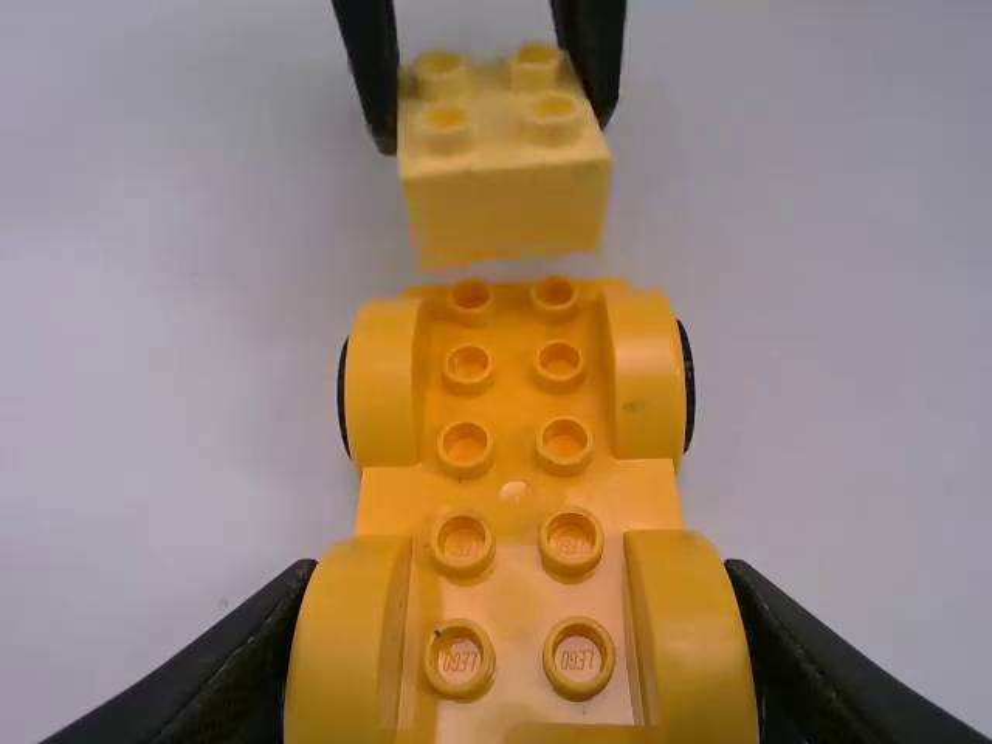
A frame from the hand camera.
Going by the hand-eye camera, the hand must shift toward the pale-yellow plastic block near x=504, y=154 up.
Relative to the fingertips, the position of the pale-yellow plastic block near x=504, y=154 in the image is higher.
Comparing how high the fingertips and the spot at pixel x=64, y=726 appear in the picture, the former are higher.
